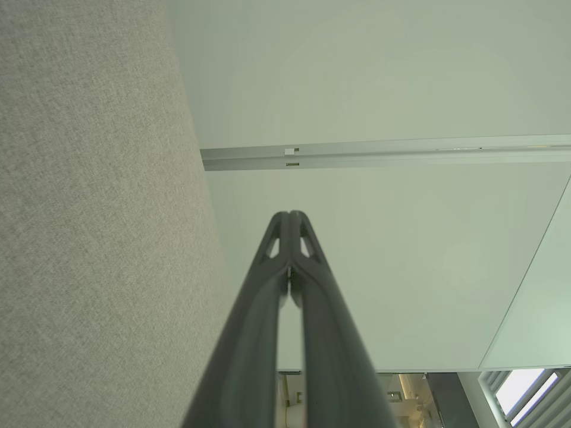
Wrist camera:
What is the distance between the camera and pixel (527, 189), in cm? It's roughly 69.5 centimeters from the lens.
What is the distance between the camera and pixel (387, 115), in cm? I'd estimate 61.8 centimeters.
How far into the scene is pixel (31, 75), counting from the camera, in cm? 13.8 centimeters, roughly.
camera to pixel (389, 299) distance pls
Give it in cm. Roughly 90.4 centimeters from the viewpoint.
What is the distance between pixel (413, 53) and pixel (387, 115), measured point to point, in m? It's about 0.124 meters.
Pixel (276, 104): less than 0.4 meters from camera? nope
